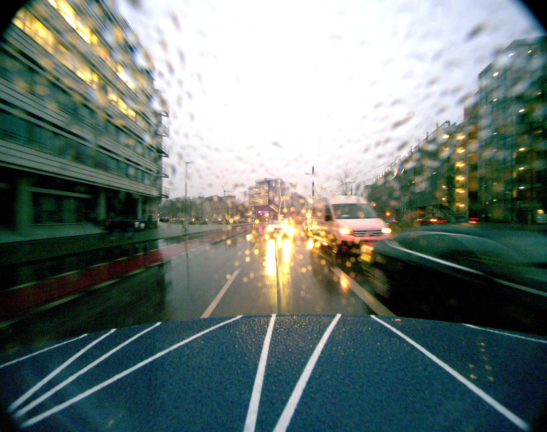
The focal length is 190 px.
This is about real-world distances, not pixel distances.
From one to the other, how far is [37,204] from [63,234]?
245cm

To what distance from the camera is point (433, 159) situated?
190 ft

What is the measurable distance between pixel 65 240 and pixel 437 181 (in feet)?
216

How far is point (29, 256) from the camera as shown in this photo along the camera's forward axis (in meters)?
8.52

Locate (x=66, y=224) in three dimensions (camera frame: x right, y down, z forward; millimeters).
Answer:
(-15955, 511, 14750)

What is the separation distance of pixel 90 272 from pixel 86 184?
1328 centimetres

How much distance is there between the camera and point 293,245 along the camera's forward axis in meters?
11.0

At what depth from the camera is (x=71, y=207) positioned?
51.0 feet

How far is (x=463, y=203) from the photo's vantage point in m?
43.7

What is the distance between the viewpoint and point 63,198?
14721 millimetres

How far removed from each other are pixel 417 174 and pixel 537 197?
35.9 metres

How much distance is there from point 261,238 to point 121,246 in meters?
8.92

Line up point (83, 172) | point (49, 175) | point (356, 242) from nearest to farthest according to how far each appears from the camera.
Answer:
point (356, 242)
point (49, 175)
point (83, 172)

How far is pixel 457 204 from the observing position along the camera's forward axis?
44990 mm

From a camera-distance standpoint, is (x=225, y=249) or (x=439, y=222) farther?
(x=439, y=222)

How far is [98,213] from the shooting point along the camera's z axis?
1724cm

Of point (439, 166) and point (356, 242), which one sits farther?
point (439, 166)

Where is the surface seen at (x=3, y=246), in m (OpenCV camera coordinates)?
(-14.63, 1.52, 10.36)

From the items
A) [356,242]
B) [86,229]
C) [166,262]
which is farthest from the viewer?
[86,229]

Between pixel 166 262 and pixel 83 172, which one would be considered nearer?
pixel 166 262

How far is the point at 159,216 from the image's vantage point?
99.7ft

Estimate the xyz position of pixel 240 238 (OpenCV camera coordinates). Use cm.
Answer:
(-278, 166, 1583)

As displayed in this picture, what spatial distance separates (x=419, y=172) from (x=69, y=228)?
244 feet
